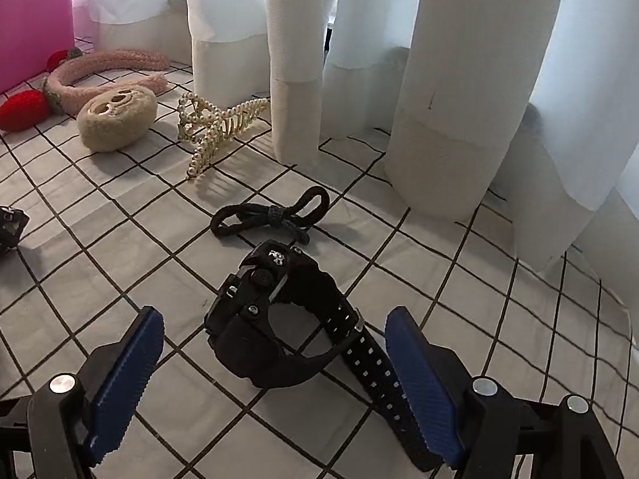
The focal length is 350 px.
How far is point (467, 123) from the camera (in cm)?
18.9
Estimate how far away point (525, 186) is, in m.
0.23
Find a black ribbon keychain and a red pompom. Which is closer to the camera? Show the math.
Black ribbon keychain: pixel (251, 214), depth ~ 22.5 cm
Red pompom: pixel (22, 111), depth ~ 28.9 cm
Compare the depths: 22.5 < 28.9
Answer: black ribbon keychain
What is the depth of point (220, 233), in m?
0.22
